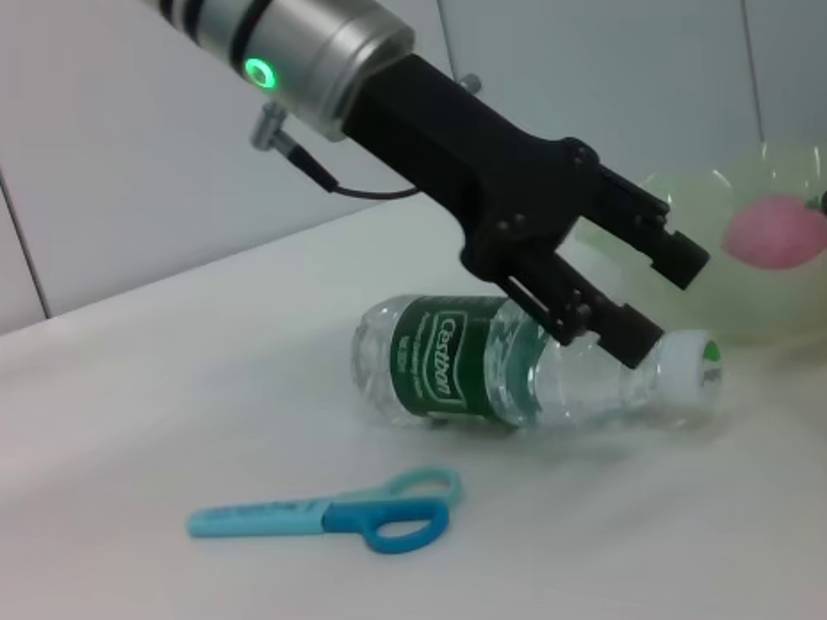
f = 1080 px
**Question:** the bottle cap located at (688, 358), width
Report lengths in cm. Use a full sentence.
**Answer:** Edge to edge, the bottle cap located at (688, 358) spans 2.8 cm.

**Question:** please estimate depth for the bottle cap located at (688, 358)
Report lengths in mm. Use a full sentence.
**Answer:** From where the picture was taken, the bottle cap located at (688, 358) is about 457 mm away.

